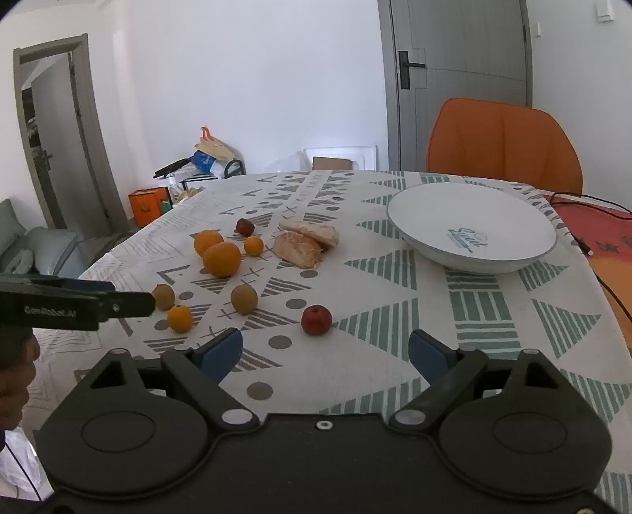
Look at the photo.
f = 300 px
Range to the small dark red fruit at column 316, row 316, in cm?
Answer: approx. 22.9 cm
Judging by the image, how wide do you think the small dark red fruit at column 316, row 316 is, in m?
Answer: approx. 0.025 m
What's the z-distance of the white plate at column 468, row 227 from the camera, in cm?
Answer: approx. 34.8 cm
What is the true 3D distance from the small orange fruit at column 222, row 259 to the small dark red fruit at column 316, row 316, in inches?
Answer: approx. 5.3 in
